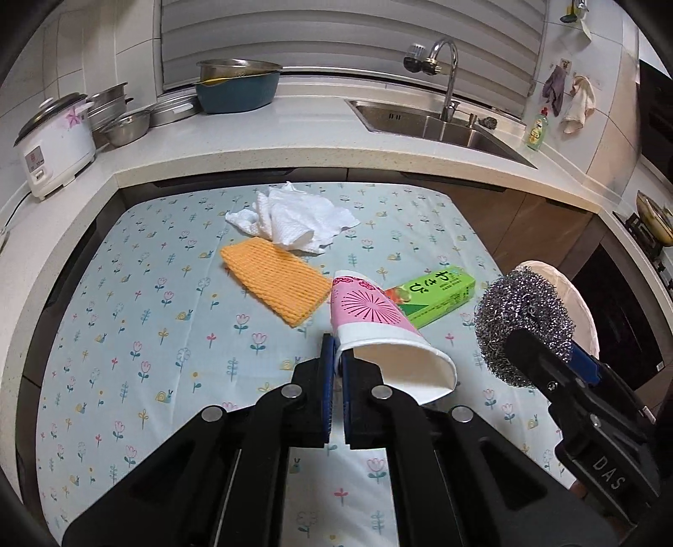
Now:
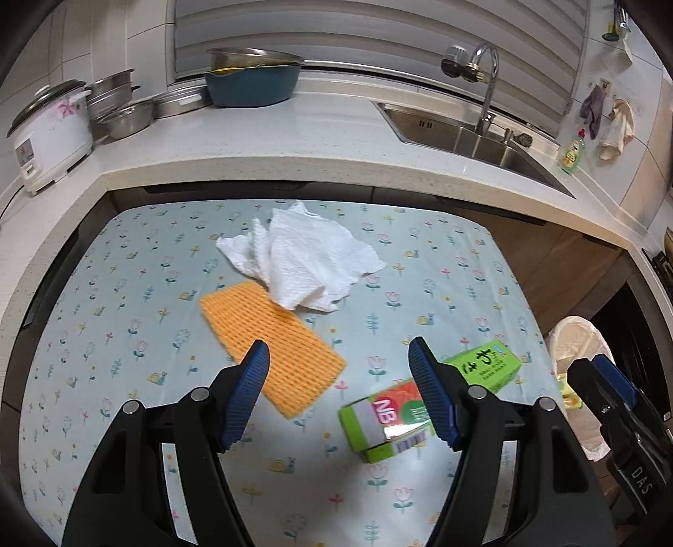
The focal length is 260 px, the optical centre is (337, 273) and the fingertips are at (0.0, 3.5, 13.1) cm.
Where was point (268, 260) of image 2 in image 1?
[270, 219]
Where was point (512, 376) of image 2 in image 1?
[468, 289]
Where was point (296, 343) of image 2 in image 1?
[295, 273]
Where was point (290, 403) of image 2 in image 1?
[293, 313]
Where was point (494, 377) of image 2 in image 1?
[451, 288]
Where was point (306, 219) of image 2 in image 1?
[295, 194]
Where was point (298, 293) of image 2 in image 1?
[295, 234]
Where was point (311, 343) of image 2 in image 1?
[306, 271]
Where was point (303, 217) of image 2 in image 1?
[293, 193]
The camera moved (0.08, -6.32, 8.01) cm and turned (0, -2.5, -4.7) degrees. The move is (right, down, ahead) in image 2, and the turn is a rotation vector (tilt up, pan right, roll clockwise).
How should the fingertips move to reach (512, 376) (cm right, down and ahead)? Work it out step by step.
In image 1: (468, 289)
Lens distortion: too large to triangulate
Depth by eye ~ 18.8 cm
Right of the camera ~ 16.4 cm
Down from the camera ~ 9.7 cm
Offset = (right, down, depth) - fingertips = (16.4, 9.7, 18.8) - (0.0, 3.5, 13.1) = (16.4, 6.2, 5.7) cm
Is that point where the fingertips would close? no
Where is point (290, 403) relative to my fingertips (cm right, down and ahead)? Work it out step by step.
In image 1: (293, 313)
Lens distortion: too large to triangulate
Depth by eye ~ 17.8 cm
Right of the camera ~ -3.6 cm
Down from the camera ~ 9.9 cm
Offset = (right, down, depth) - fingertips = (-3.6, 9.9, 17.8) - (0.0, 3.5, 13.1) = (-3.6, 6.4, 4.7) cm
Is that point where the fingertips would close? no
